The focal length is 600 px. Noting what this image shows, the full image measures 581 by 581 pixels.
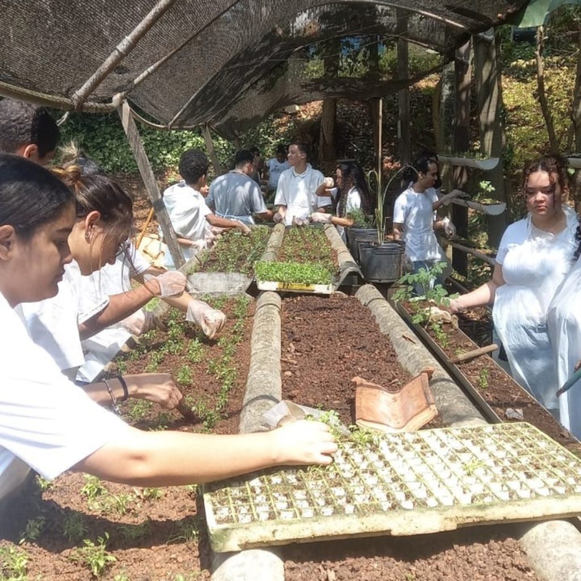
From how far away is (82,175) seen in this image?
2.57 meters

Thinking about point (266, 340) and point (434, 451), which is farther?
point (266, 340)

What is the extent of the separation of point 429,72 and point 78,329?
6750 mm

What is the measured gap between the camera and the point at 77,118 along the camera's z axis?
17766mm

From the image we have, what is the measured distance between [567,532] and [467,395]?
1.87m

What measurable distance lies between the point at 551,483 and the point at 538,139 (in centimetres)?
1208

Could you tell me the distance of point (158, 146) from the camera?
17672 millimetres

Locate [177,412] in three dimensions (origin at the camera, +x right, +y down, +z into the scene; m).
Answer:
(-0.59, 0.63, 3.12)

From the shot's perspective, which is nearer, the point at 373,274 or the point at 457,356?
the point at 457,356

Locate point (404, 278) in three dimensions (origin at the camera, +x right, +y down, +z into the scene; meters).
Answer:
(0.91, -0.09, 4.77)

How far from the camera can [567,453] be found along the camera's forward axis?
209 cm

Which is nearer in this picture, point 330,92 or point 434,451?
point 434,451

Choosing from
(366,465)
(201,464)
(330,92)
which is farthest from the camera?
(330,92)

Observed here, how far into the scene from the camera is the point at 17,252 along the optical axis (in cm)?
149

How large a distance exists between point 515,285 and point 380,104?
336 inches

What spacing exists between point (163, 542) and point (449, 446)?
1.04 metres

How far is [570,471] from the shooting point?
1.97m

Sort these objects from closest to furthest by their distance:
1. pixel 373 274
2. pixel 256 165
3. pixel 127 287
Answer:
1. pixel 127 287
2. pixel 373 274
3. pixel 256 165

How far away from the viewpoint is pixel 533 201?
11.9 ft

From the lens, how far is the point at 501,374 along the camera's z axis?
3.94 meters

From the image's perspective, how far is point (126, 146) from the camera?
17.3 metres

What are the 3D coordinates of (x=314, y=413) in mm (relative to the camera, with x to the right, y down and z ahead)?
(96, 493, 2391)

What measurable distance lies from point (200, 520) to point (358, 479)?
0.58 m
